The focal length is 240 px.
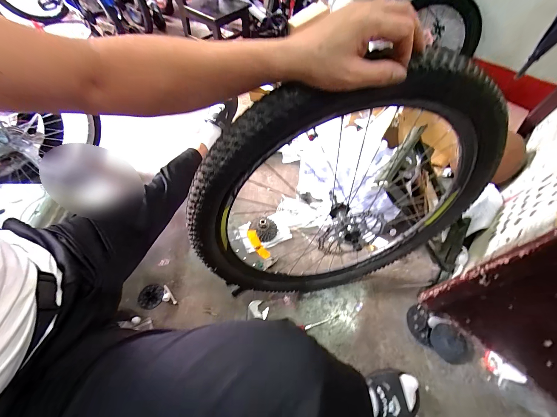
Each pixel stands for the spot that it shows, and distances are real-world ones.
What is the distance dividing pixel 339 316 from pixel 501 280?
410mm

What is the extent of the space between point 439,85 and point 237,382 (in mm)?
450

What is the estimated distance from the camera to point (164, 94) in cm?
30.3

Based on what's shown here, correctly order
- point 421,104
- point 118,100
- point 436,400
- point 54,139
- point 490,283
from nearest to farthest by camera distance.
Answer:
point 118,100, point 421,104, point 490,283, point 436,400, point 54,139

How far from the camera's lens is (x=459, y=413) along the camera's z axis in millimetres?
623

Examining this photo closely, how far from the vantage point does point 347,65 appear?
0.868ft

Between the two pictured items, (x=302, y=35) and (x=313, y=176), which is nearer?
(x=302, y=35)

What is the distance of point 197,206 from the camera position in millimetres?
393

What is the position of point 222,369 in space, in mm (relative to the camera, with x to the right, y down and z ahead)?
(-62, 179, 268)

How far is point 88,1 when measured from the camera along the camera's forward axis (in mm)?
1355

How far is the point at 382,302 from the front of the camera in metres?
0.774

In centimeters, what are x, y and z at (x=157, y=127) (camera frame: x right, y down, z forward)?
(-57.0, -38.2, 113.1)

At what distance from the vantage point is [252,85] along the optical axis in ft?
0.962

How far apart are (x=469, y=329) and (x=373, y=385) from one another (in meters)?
0.373

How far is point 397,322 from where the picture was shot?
74.5cm

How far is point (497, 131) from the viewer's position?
42.1cm

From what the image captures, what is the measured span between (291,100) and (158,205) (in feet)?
1.825

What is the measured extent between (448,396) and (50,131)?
153.8 centimetres

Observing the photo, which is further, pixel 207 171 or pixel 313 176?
pixel 313 176

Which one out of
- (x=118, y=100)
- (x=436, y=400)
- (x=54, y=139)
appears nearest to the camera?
(x=118, y=100)

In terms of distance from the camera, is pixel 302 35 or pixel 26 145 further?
pixel 26 145

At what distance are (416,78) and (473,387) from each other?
81.6 centimetres

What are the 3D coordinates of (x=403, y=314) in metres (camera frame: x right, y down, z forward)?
(0.392, 0.335, 0.758)
